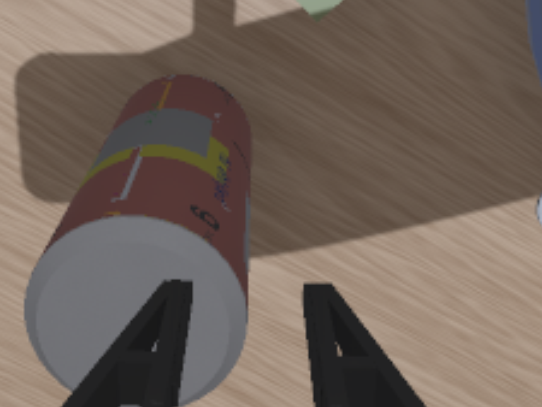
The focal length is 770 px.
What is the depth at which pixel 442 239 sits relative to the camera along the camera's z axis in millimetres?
324

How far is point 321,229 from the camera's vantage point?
0.32 meters

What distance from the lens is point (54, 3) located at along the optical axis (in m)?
0.28

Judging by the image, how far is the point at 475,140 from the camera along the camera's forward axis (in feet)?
1.01

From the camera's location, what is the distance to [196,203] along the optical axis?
191 mm

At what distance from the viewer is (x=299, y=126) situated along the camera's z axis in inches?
11.93

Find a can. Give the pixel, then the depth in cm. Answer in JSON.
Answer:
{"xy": [152, 234], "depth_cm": 17.4}

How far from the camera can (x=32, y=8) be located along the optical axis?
0.925 feet
